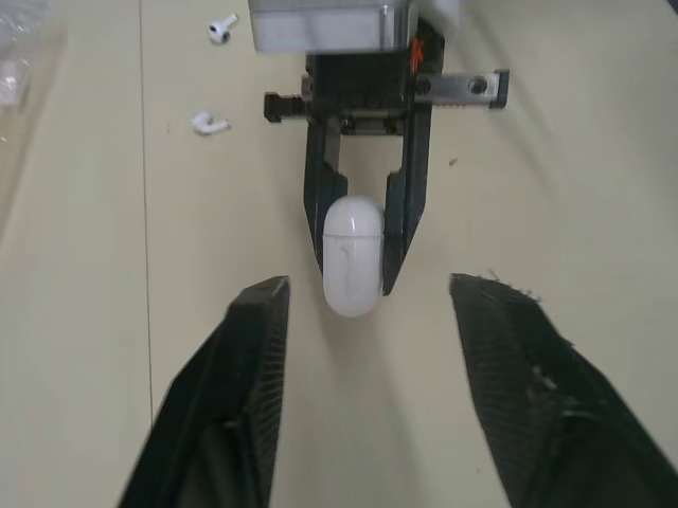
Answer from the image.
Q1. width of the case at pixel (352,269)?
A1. Around 0.8 inches

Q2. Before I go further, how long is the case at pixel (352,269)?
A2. Around 1.8 inches

